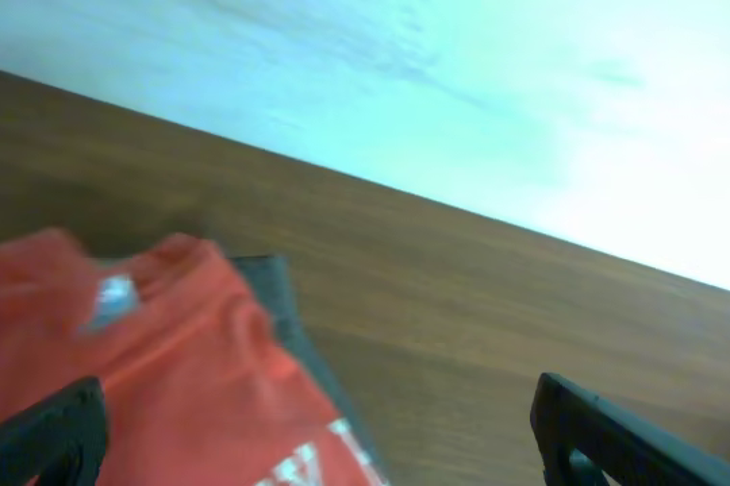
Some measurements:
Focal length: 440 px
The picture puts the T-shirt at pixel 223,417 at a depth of 16.8 cm.
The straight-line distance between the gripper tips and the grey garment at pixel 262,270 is 16.3 cm.
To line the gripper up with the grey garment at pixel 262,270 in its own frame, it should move 3.4 cm to the left and 5.3 cm down.
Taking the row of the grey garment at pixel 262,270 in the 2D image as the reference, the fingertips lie below it.
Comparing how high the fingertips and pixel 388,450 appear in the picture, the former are higher.
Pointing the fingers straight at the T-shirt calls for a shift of 3.7 cm to the left and 6.2 cm down.
